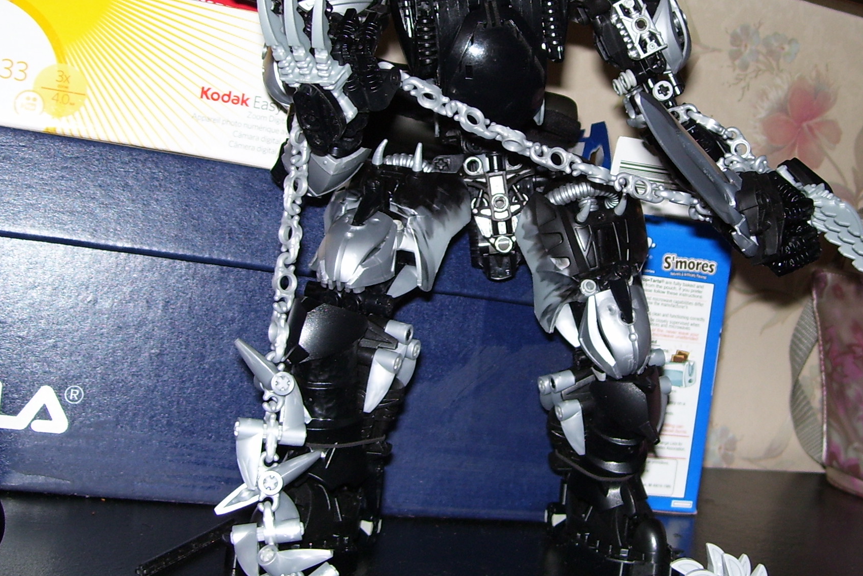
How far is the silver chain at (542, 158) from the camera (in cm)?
43.2
